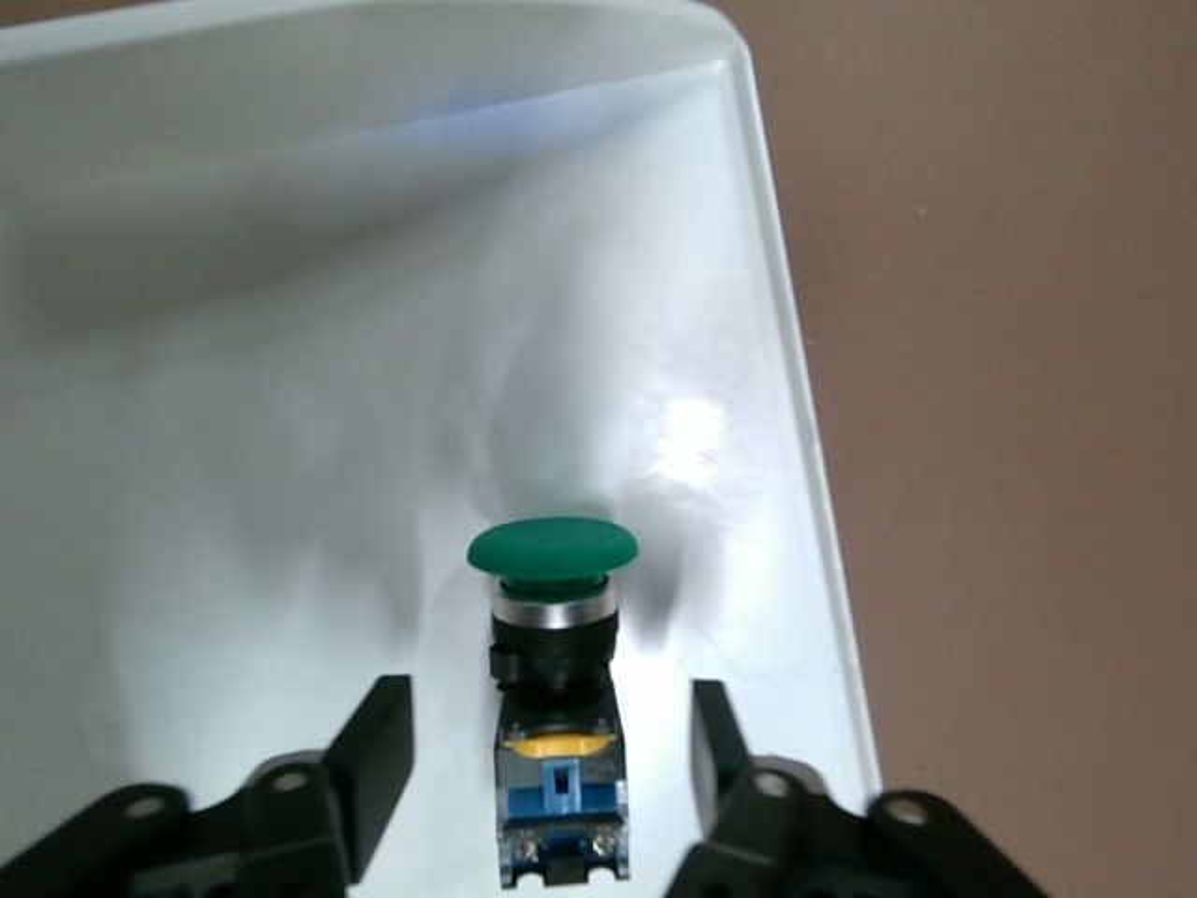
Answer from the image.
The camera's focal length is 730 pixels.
Need to know how long the green cap @ <547, 560> is before moving on. Tell me briefly. 1.6 in or so.
How much distance separates the camera from the green cap @ <547, 560>? Tell me briefly. Maybe 6.9 in.
